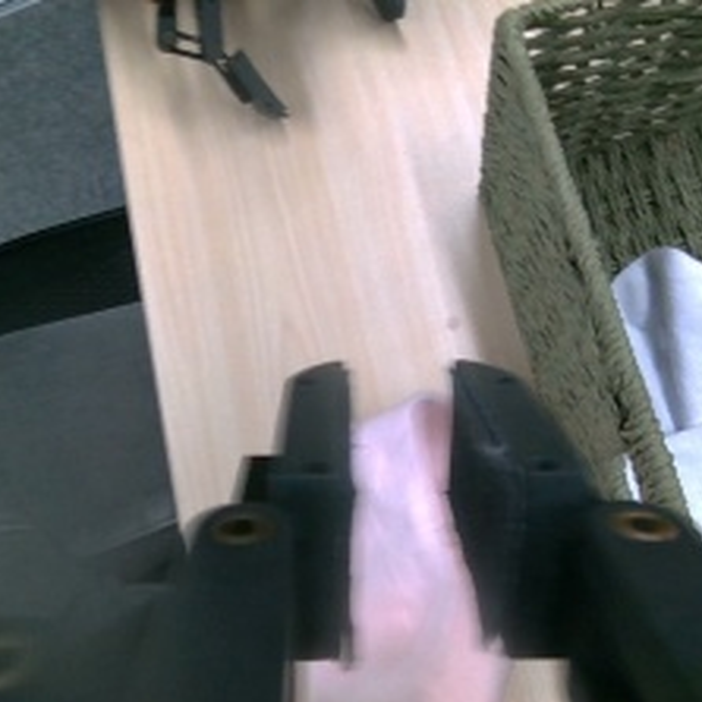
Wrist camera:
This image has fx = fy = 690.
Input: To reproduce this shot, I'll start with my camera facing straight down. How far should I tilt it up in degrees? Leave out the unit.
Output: 18
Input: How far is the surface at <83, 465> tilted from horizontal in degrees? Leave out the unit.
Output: 19
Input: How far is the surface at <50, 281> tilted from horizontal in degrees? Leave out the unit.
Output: 3
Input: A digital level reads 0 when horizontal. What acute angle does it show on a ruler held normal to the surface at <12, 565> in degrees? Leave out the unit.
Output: 49
